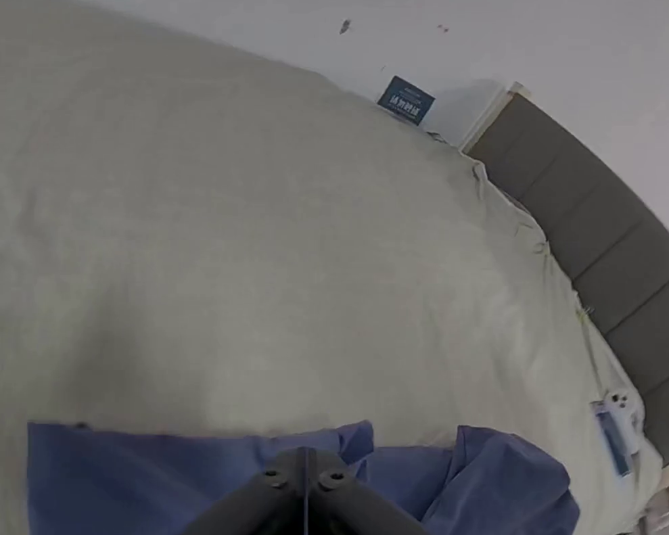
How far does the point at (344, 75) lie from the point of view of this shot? 43.0 inches.
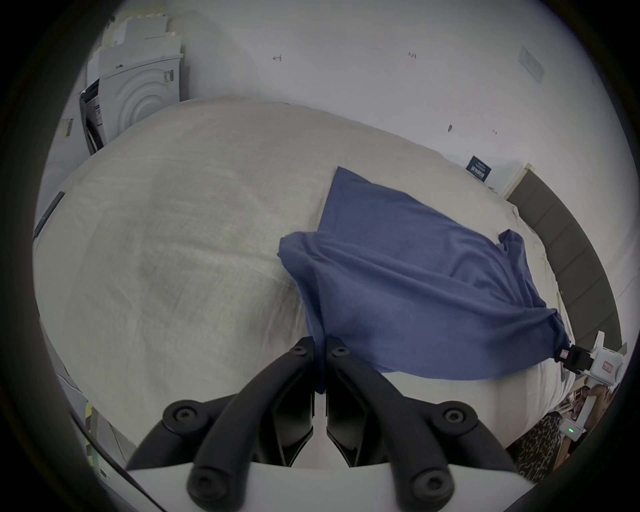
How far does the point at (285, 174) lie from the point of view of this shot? 11.6 inches.
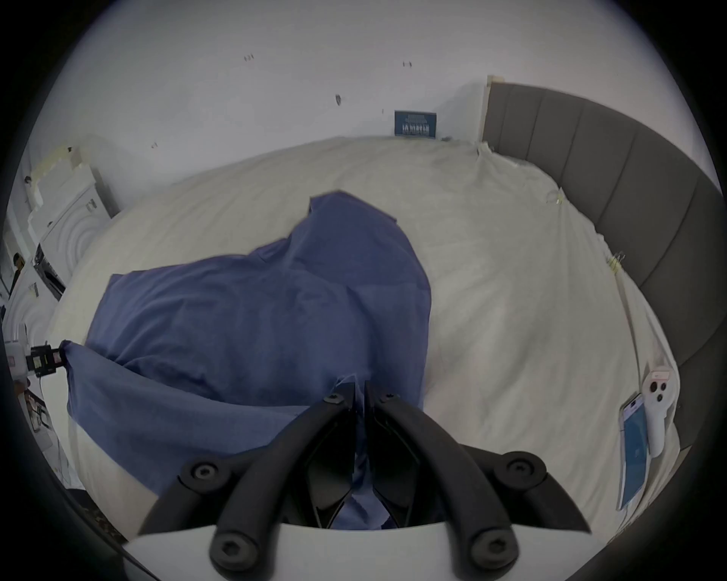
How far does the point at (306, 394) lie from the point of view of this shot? 6.0 inches.
